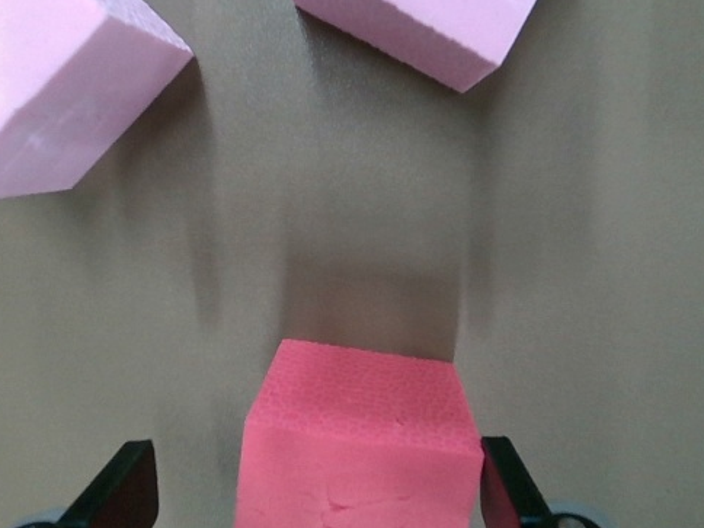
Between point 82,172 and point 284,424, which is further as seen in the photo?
point 82,172

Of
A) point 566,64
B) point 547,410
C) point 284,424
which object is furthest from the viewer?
point 547,410

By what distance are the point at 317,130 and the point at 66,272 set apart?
0.331 feet

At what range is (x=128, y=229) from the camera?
0.626 feet

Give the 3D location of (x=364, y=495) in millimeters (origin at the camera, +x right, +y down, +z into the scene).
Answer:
(3, 56, 138)

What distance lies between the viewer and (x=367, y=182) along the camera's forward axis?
7.22 inches

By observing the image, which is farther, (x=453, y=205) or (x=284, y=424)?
(x=453, y=205)

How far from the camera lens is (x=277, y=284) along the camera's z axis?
0.632 feet

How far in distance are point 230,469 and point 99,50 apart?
5.86 inches

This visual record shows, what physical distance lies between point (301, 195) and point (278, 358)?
5.3 cm

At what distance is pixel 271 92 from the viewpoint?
0.179 m

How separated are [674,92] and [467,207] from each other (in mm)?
73

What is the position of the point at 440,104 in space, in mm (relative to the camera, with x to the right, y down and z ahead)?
(28, -51, 177)

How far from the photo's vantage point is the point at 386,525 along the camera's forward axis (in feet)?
0.456

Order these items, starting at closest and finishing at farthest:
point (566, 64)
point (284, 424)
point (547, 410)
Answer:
point (284, 424), point (566, 64), point (547, 410)

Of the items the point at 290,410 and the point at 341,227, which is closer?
the point at 290,410

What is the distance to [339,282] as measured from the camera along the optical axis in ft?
0.628

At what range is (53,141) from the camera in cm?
15.0

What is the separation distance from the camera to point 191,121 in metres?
0.182

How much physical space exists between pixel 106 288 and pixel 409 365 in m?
0.107

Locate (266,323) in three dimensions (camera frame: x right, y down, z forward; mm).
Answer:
(-29, 20, 196)

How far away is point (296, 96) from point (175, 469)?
14.1cm

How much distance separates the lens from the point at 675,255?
7.19 inches
